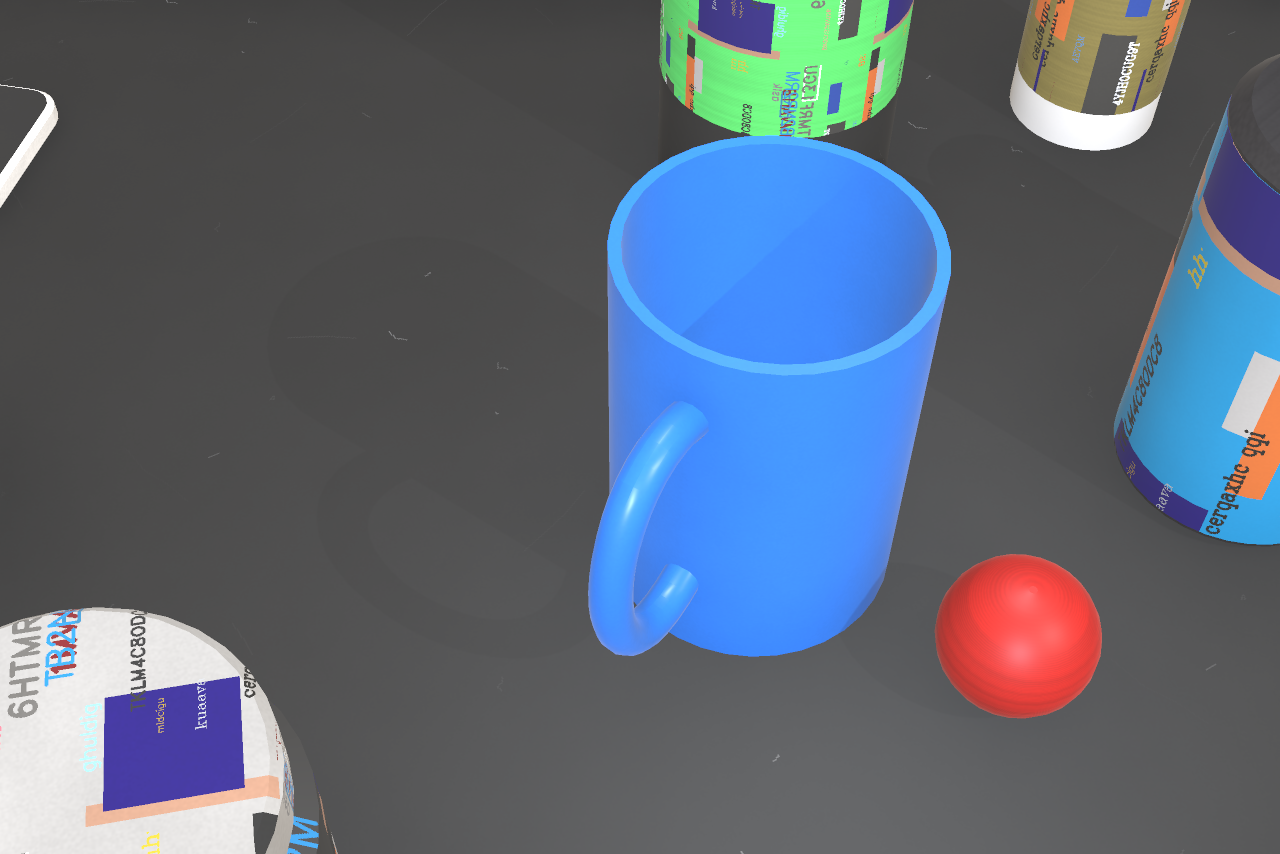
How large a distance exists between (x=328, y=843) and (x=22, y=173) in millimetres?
319

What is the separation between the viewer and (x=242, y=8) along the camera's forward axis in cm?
59.1

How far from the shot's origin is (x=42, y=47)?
1.889ft

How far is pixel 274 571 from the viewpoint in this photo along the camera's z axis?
432 millimetres

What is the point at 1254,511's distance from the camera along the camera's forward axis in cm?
42.5

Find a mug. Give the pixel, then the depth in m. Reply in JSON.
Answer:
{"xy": [758, 435], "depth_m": 0.349}

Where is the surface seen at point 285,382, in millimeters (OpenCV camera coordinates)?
(-104, -13, 475)

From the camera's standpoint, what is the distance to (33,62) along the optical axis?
570 mm

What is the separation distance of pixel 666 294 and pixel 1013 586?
0.110 m

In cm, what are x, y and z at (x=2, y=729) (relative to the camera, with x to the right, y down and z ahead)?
(-10.7, 5.1, 27.2)

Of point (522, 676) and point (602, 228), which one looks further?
point (602, 228)

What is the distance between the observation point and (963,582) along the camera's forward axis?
1.292 ft

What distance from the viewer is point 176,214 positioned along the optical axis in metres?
0.521

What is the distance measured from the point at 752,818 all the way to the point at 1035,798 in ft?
0.225

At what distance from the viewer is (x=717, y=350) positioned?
433 mm

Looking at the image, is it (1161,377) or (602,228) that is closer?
(1161,377)

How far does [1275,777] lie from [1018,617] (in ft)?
0.262

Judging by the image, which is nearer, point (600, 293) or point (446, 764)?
point (446, 764)
